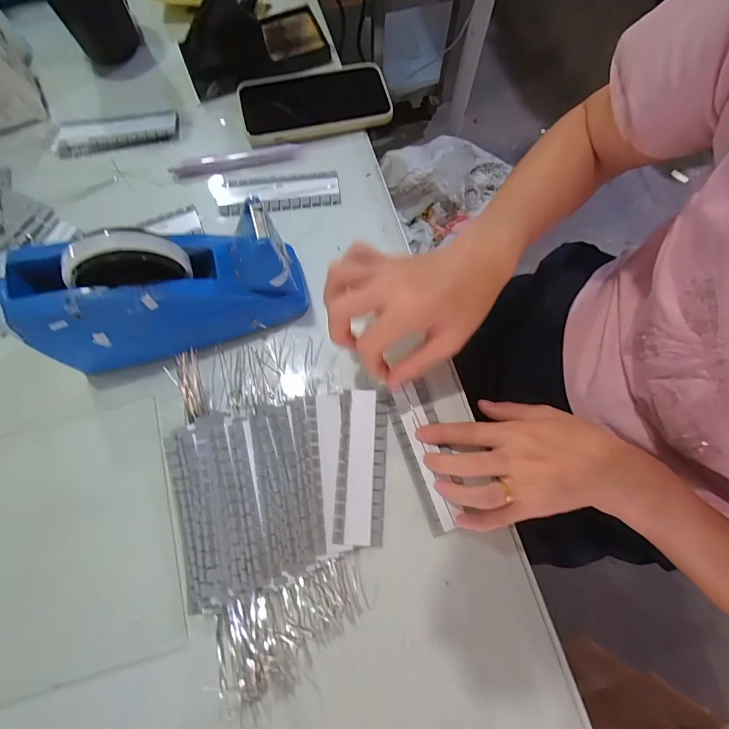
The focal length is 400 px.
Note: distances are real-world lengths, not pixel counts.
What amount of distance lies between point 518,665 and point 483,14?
1.204 meters

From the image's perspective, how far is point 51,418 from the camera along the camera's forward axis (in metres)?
0.353

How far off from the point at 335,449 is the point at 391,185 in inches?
29.19

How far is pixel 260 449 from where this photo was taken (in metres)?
0.329

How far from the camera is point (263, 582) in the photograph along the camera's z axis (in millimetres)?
300

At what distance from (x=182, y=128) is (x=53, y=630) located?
1.589 feet

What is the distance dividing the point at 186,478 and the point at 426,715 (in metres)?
0.250

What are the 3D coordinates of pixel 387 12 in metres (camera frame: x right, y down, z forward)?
(0.062, -0.953, 1.084)

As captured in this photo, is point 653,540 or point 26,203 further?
point 26,203

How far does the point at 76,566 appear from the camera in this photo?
12.72 inches

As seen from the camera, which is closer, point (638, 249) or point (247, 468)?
point (247, 468)

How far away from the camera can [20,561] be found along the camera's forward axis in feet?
1.054

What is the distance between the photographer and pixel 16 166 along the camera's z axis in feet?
1.410

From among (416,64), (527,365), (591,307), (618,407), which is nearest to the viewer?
(618,407)

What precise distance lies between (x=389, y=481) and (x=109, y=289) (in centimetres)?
25.8

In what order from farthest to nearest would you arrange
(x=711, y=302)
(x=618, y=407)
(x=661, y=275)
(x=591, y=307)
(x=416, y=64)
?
(x=416, y=64)
(x=591, y=307)
(x=618, y=407)
(x=661, y=275)
(x=711, y=302)

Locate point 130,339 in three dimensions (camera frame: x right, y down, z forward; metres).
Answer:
(-0.192, -0.021, 0.327)

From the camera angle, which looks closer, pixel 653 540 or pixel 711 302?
pixel 711 302

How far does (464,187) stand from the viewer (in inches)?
36.10

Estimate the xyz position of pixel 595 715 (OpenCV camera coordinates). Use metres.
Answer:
(0.389, 0.592, 0.675)

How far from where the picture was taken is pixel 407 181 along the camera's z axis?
2.975 ft

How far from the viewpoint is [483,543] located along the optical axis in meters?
0.320

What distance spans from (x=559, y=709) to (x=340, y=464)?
9.25 inches
